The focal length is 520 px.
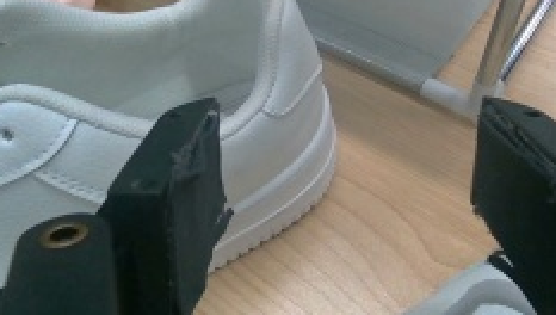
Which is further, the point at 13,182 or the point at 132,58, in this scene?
the point at 132,58

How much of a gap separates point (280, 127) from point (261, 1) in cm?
4.5

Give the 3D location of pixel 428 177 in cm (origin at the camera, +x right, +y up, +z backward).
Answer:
(7.1, -0.9, -24.3)

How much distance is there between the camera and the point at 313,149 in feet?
0.692

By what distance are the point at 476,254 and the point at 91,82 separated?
0.567 feet

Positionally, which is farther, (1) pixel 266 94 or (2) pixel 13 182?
(1) pixel 266 94

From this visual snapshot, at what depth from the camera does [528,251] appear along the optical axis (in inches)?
3.29

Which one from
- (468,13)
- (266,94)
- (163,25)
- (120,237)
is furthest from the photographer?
(468,13)

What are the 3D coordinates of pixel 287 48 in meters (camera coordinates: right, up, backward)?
(0.003, 0.038, -0.177)

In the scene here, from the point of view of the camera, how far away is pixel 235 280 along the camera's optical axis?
0.727 ft

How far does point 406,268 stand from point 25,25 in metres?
0.171

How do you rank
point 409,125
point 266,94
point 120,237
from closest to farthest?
point 120,237 < point 266,94 < point 409,125

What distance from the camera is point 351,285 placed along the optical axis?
0.709 feet

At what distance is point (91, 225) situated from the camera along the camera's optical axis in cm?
7.0

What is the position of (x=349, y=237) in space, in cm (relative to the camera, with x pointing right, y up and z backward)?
(3.1, -3.4, -22.9)

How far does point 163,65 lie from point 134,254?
16.3cm

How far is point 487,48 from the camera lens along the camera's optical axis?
224 mm

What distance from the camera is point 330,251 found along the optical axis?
0.740ft

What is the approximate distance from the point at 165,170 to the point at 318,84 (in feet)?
0.428

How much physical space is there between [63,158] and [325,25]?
197 millimetres

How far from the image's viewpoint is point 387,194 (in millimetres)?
239

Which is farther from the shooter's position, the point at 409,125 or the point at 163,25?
the point at 409,125

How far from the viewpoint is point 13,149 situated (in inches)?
5.83
